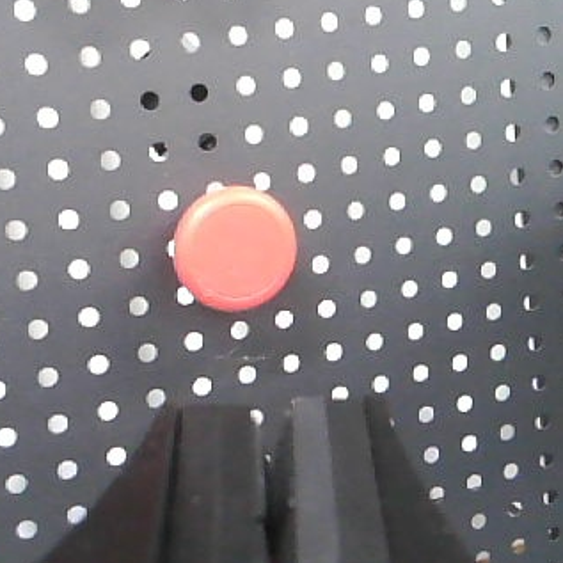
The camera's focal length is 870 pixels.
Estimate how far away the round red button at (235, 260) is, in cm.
27.1
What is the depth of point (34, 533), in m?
0.282
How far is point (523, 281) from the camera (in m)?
0.319
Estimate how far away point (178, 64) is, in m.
0.274
